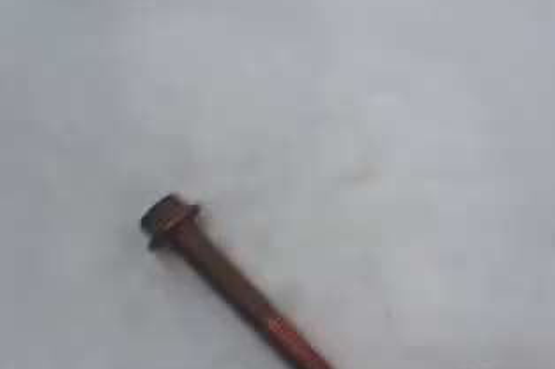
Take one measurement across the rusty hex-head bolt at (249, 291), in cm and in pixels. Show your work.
Actual span ≈ 6.5 cm
Opposite edges: (152, 208), (317, 349)
Apparent span = sqrt((317 - 152)^2 + (349 - 208)^2) = 217 px
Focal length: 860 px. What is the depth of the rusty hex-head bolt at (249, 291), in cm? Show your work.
Depth = focal length * actual span / apparent span = 860 * 6.5 / 217 = 25.8 cm
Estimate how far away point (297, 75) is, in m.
0.281
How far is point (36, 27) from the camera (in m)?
0.284
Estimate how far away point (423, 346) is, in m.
0.263
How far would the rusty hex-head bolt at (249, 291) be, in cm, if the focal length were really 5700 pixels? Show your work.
Depth = focal length * actual span / apparent span = 5700 * 6.5 / 217 = 170.7 cm
